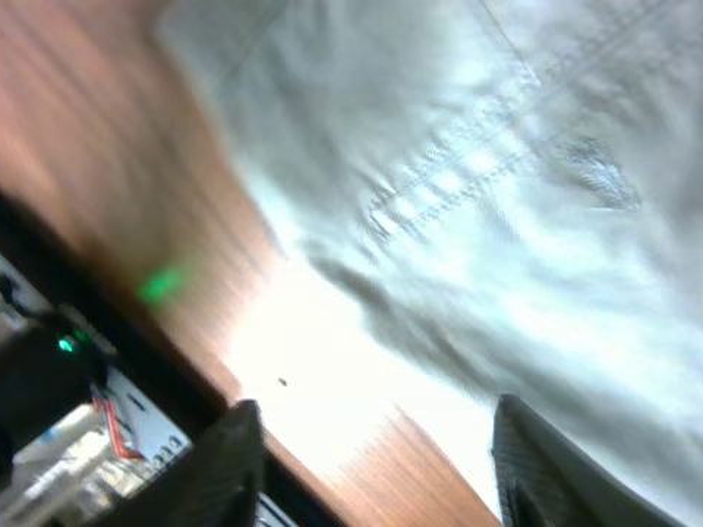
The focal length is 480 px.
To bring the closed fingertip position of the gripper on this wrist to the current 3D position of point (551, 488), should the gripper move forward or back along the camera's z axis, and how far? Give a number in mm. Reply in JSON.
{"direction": "back", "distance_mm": 31}

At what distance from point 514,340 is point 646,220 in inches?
2.64

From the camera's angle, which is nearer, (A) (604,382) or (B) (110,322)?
(A) (604,382)

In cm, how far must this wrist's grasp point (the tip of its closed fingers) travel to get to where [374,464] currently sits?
18.8

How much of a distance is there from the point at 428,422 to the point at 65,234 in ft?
0.824

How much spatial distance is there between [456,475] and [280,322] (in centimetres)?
11.8

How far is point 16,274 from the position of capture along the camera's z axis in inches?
12.22

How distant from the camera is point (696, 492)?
175 mm

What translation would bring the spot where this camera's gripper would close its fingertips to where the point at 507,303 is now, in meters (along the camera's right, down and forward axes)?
(0.055, -0.019, 0.085)

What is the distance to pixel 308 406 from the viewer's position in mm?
271

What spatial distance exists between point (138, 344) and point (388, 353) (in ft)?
0.600

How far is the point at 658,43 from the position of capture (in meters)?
0.123

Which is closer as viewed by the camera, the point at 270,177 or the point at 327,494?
the point at 270,177

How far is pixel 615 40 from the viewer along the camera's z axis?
127mm

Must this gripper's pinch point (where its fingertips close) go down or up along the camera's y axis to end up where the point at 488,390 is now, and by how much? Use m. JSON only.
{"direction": "down", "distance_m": 0.020}

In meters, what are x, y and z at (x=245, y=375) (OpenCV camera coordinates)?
(-0.062, 0.066, 0.285)

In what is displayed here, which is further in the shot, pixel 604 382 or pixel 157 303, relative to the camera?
pixel 157 303

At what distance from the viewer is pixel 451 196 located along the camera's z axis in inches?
6.76

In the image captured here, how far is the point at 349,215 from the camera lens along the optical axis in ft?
0.651

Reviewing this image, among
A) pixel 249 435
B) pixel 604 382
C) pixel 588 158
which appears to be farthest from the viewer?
pixel 604 382

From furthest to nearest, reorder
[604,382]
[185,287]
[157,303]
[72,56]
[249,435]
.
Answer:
[157,303] → [185,287] → [72,56] → [604,382] → [249,435]

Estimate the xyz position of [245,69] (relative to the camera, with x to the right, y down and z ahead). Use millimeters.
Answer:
(-42, -77, 190)

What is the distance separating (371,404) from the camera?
0.244 meters

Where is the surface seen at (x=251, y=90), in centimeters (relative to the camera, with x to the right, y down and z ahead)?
(-4.0, -7.0, 19.3)

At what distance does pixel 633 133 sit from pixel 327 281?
13.5 cm

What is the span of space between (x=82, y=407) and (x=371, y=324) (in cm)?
21.4

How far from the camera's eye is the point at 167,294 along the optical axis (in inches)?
11.21
